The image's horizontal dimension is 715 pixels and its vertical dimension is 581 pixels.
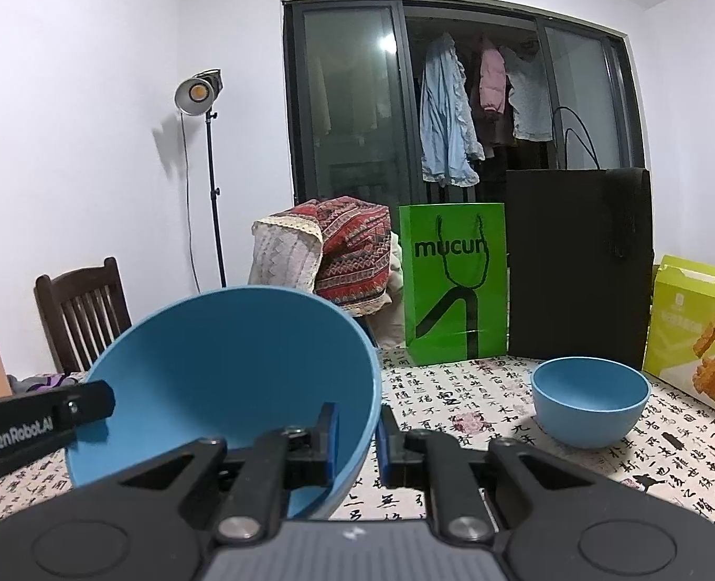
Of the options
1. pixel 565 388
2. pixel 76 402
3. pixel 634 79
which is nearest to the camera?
pixel 76 402

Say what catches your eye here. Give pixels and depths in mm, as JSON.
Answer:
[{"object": "patterned tablecloth", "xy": [465, 399], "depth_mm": 539}, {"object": "green bag", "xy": [451, 283], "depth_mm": 659}]

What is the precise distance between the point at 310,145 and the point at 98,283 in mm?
1390

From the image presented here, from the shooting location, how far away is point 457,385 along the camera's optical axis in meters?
0.592

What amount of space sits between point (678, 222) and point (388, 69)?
236.7cm

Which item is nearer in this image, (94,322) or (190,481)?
(190,481)

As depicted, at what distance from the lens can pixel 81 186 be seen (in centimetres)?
104.2

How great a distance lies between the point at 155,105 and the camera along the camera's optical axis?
5.179 ft

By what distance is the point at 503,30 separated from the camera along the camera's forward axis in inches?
86.96

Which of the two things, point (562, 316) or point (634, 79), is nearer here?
point (562, 316)

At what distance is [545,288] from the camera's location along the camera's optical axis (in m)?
0.627

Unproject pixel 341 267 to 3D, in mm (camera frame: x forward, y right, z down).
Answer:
(1230, -49, -72)

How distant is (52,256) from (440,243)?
1058mm

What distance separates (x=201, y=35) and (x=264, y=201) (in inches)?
44.57

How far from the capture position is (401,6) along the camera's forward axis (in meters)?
1.930

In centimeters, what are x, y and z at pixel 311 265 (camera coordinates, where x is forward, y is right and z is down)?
(113.2, -13.4, -7.3)

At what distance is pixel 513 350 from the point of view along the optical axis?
682 mm

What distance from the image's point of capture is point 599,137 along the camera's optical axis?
220.0 centimetres
